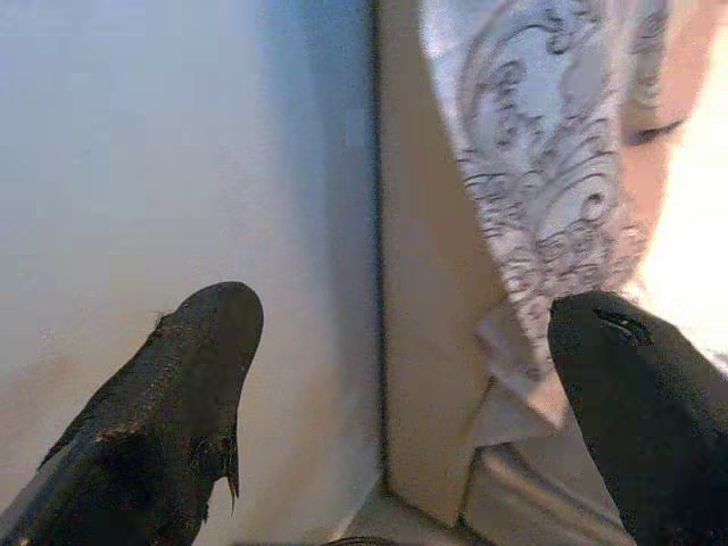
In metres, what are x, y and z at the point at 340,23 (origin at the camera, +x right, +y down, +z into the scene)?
(-0.016, -0.159, 0.293)

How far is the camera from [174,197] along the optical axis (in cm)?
24.0

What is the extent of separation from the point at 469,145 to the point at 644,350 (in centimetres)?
21.9

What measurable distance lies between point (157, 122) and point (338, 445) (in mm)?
440

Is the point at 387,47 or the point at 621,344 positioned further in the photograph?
the point at 387,47

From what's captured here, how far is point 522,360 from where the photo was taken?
37.3 centimetres

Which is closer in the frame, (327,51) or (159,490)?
(159,490)

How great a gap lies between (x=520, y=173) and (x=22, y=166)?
0.824ft

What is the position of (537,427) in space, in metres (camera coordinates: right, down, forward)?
(0.168, 0.148, 0.456)

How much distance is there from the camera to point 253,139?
0.271 m

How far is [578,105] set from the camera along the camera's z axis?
10.89 inches

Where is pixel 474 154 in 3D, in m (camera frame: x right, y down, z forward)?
(0.064, -0.071, 0.274)

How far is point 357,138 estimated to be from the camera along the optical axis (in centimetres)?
35.4

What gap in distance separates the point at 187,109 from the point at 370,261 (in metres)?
0.248

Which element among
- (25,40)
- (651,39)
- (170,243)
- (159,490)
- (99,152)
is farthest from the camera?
(651,39)

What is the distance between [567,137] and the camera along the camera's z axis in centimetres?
28.3

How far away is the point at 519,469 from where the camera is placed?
593mm

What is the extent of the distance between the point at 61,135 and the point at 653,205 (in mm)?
508

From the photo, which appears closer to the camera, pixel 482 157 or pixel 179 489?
pixel 179 489

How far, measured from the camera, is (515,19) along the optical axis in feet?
0.804

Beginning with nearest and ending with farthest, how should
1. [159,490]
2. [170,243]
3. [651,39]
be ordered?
[159,490], [170,243], [651,39]

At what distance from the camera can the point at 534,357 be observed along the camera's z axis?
35.8cm

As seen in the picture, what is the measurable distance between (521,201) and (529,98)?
6.3cm
